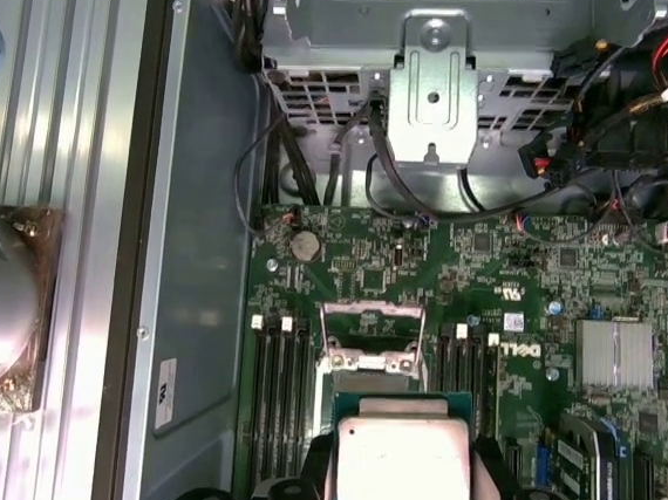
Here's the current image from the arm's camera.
(1) Please tell me whether the cpu cover located at column 370, row 308 or the point at column 413, row 497 is farther from the camera. Tell me briefly.
Solution: The cpu cover located at column 370, row 308 is the more distant one.
(2) Tell me whether the point at column 147, row 254 is closer to the camera than the point at column 478, row 340. True or false?
Solution: True
(3) Could you check which is nearer to the camera, the point at column 175, row 132 or the point at column 179, row 470? Tell me briefly.
Solution: The point at column 175, row 132.
(4) How far away from the viewer does the point at column 162, row 319 sit? A rough figure will do. Tell me briefly.
Solution: 7 inches from the camera.
(5) Compute the depth of the point at column 264, row 156 in camera coordinates. A rough figure will do. Tell me briefly.
Solution: I'd estimate 14 inches.
